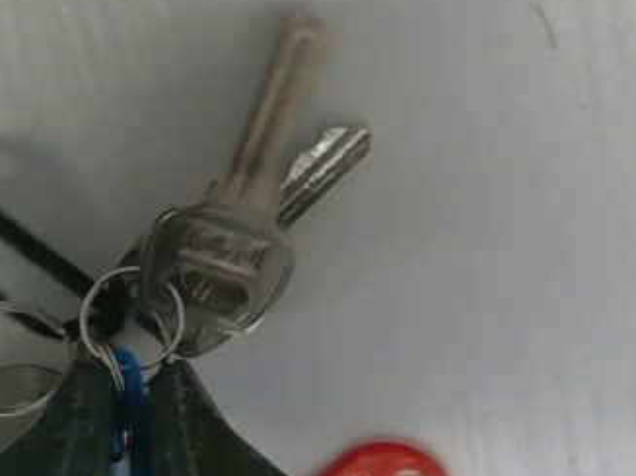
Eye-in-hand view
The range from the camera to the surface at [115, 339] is 15 cm.
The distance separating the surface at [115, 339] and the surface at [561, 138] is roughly 8 cm.
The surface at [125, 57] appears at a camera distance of 14 cm.
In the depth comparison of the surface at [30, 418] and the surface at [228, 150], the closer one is the surface at [228, 150].
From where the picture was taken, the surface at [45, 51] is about 14 cm away.
